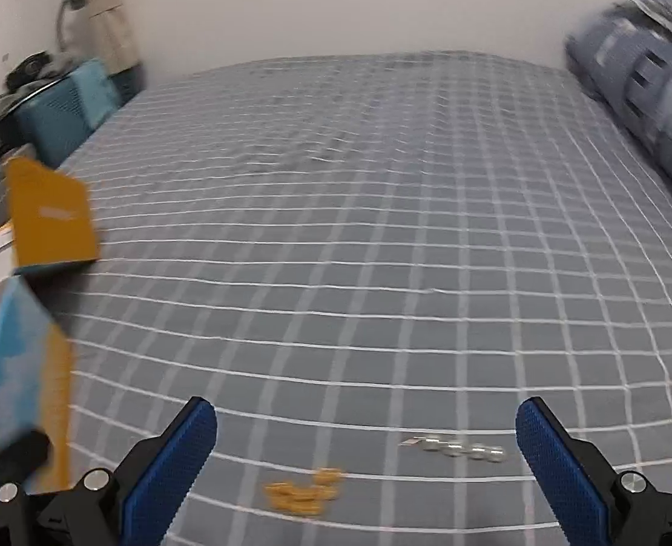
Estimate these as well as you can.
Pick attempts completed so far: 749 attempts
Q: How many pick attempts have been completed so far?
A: 749 attempts
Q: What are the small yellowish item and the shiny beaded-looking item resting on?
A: They are both resting on the grey cloth with white lines.
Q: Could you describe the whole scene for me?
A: A gripper with two blue-padded fingers is held over a grey checked cloth spread across what looks like a bed. A small yellowish object and a shiny silvery one lie on the cloth near the gripper. Yellow and blue items sit along the left side, a bluish-grey bundle is at the top right, and a pale wall is behind.
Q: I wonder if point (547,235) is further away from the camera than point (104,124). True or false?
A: false
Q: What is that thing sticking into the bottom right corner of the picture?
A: It is one of the gripper's fingers, black with a blue textured pad.
